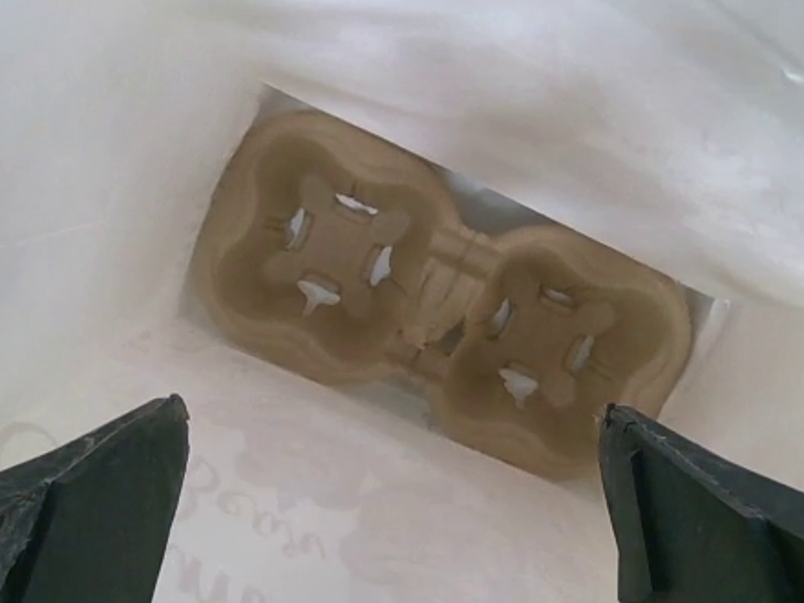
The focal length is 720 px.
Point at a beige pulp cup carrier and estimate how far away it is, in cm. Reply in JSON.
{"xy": [338, 262], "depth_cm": 33.0}
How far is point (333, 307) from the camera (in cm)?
31.9
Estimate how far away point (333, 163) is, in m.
0.327
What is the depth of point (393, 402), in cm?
31.5
